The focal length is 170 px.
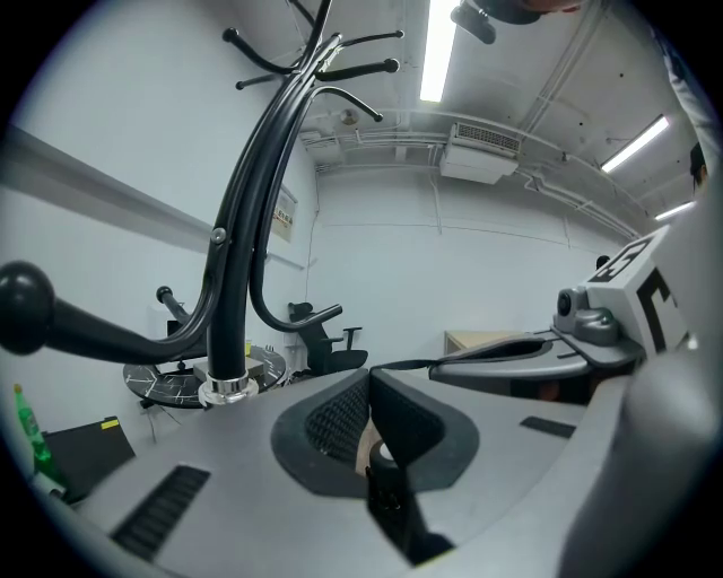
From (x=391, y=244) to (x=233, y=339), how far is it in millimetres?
2192

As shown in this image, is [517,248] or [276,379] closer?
[276,379]

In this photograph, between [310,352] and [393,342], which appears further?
[393,342]

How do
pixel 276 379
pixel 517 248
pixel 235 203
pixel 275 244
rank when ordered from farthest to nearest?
pixel 517 248 > pixel 275 244 > pixel 276 379 > pixel 235 203

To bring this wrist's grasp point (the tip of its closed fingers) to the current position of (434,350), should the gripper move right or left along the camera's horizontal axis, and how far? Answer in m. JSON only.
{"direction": "right", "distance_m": 0.877}

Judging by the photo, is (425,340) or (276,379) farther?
(425,340)

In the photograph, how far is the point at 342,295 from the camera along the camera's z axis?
7.129 feet

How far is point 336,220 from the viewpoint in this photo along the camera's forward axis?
2.283 meters

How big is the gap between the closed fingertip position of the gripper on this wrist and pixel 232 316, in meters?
0.115

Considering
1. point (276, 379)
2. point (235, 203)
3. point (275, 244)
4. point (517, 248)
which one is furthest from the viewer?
point (517, 248)

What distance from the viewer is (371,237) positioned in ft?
7.250

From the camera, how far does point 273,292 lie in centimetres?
165.8

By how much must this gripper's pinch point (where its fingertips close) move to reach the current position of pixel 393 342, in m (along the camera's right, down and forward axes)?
(0.358, 0.651, 1.951)

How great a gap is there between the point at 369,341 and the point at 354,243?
4.255 ft

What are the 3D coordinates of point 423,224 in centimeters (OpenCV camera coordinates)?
(78.8, -84.3, 215.2)

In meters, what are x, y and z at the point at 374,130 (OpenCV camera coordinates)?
(0.122, -1.914, 1.649)

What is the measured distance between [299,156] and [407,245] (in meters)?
1.791

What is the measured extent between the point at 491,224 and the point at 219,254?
9.440ft

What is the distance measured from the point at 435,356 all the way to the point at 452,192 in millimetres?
2292

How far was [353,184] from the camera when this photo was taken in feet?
7.560

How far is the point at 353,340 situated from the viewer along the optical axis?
210.7 centimetres

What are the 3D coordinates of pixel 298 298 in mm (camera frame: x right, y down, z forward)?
(-836, 153, 2089)

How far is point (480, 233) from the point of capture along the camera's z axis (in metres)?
2.051

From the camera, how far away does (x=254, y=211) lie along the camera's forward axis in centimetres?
12.5

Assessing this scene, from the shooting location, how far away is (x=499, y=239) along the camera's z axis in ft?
6.594

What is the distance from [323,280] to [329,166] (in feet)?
5.606

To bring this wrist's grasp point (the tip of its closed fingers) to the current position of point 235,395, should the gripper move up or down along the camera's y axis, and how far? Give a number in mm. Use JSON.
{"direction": "down", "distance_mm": 36}
